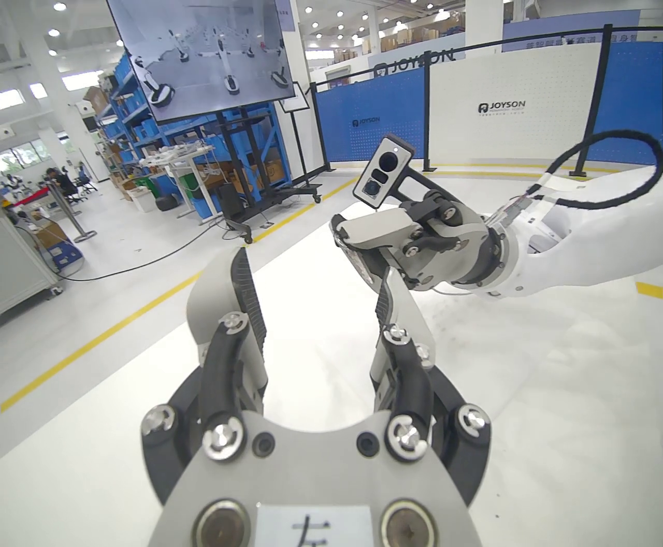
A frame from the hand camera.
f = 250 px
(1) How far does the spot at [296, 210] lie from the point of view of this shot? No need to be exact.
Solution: About 2.6 metres.
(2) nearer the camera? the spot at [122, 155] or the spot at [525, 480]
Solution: The spot at [525, 480].
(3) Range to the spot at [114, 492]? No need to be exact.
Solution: About 0.2 metres.
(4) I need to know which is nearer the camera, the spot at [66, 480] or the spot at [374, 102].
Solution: The spot at [66, 480].
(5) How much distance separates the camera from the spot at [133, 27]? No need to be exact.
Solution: About 1.4 metres.
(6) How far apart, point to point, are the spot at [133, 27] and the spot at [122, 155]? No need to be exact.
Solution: About 5.0 metres.
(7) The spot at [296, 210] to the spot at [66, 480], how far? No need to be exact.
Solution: About 2.6 metres.
